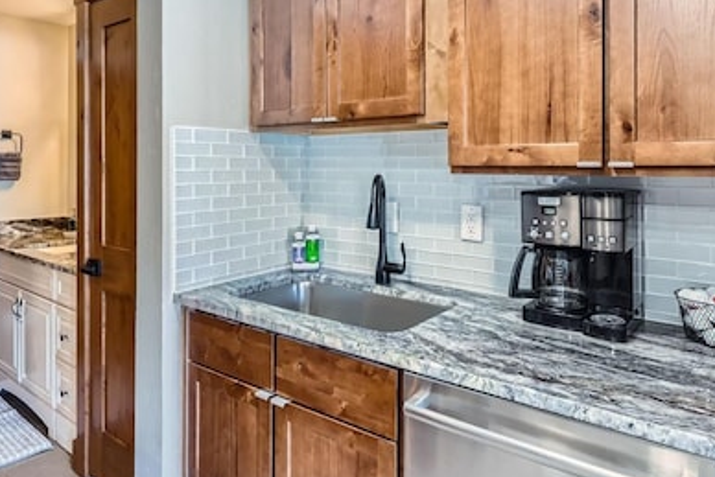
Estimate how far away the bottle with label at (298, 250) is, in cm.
232.0
